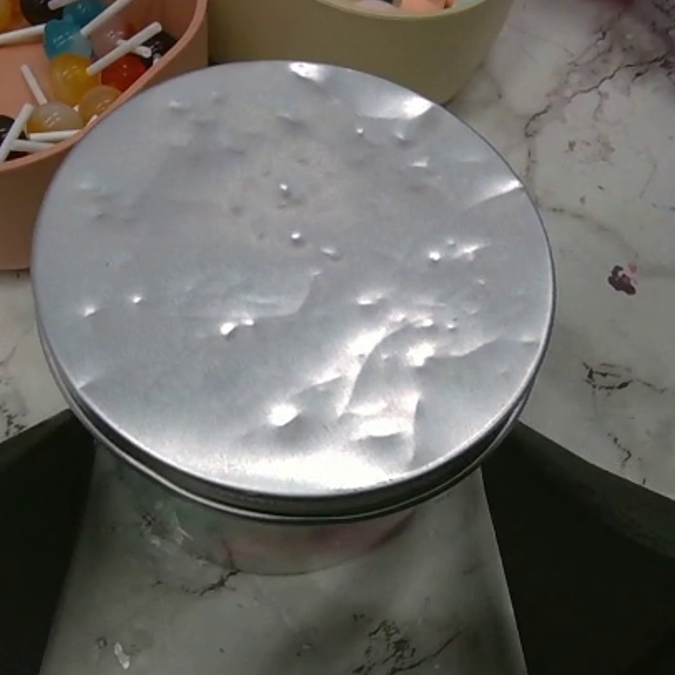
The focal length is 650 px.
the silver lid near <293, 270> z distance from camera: 0.101m.
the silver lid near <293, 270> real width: 0.079m.
